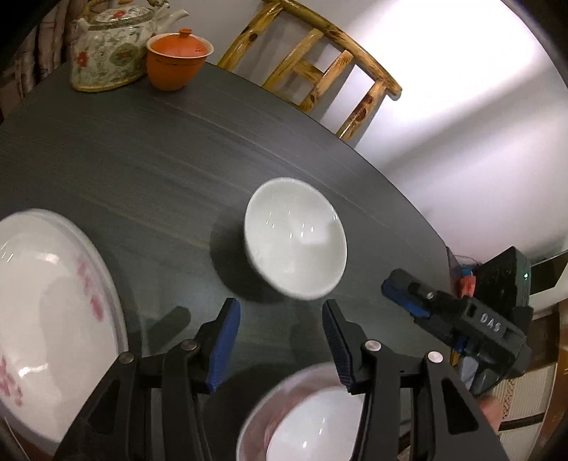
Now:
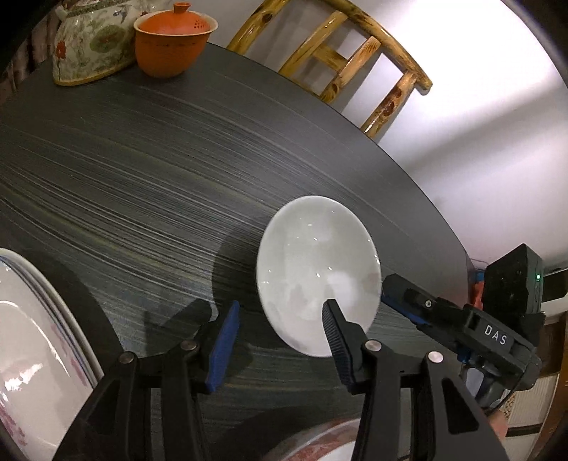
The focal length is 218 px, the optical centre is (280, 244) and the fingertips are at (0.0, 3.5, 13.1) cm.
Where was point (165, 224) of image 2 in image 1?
[165, 216]
